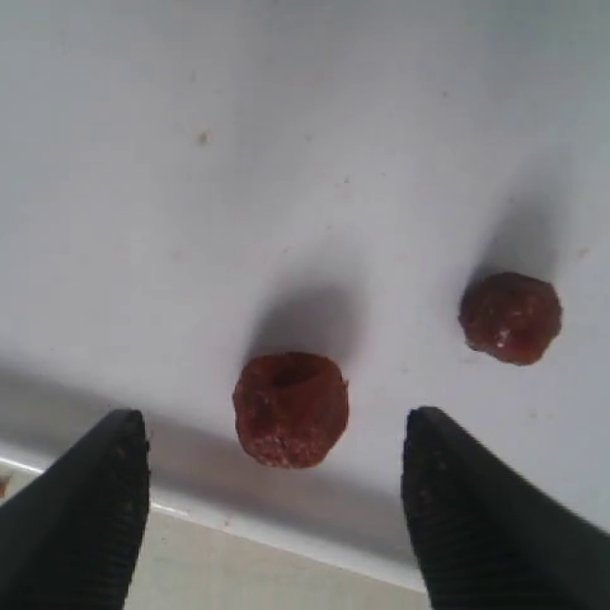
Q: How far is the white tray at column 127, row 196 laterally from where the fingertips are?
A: left by 3.6 cm
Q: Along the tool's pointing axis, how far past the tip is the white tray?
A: 5.2 cm
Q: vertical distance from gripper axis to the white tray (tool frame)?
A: up by 3.9 cm
